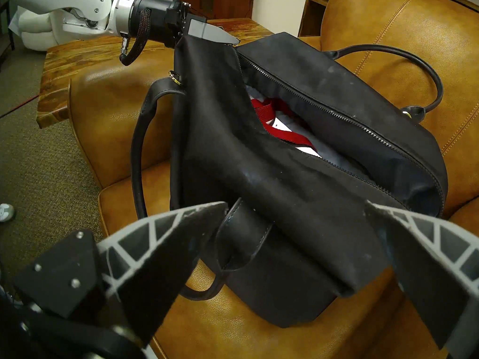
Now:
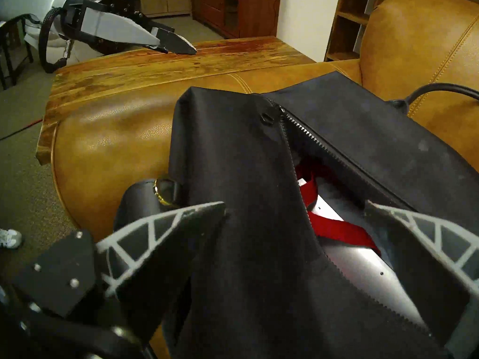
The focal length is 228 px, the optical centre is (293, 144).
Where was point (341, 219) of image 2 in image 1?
[292, 131]
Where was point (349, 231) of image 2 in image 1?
[296, 137]
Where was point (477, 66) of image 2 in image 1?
[407, 35]
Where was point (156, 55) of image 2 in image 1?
hidden
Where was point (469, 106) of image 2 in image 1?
[398, 65]
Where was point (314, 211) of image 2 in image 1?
[273, 127]
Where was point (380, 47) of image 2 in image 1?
[335, 24]
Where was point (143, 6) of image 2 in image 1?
out of view
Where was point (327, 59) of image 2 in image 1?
hidden
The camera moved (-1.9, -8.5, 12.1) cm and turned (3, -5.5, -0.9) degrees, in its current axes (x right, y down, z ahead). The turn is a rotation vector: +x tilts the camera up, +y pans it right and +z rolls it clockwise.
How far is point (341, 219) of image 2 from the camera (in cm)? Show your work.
In image 1: (292, 131)
Lens distortion: small
Without the rotation = (292, 131) rotated by (-3, 5.5, 0.9) degrees = (314, 143)
Shift in y = 143 - 219 = -76 px
Pixels from centre = 143 - 144 = -1 px
Depth = (focal length × move down - pixels from centre × move ahead) / shift = (228 × (-8.5) - (-1) × 12.1) / (-76) = (-1938 - (-12.1)) / (-76) = -1925.9 / (-76) = 25.3 cm
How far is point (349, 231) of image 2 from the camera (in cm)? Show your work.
In image 1: (296, 137)
Lens distortion: small
Without the rotation = (296, 137) rotated by (-3, 5.5, 0.9) degrees = (318, 149)
Shift in y = 149 - 231 = -82 px
Pixels from centre = 149 - 144 = 5 px
Depth = (focal length × move down - pixels from centre × move ahead) / shift = (228 × (-8.5) - 5 × 12.1) / (-82) = (-1938 - 60.5) / (-82) = -1998.5 / (-82) = 24.4 cm
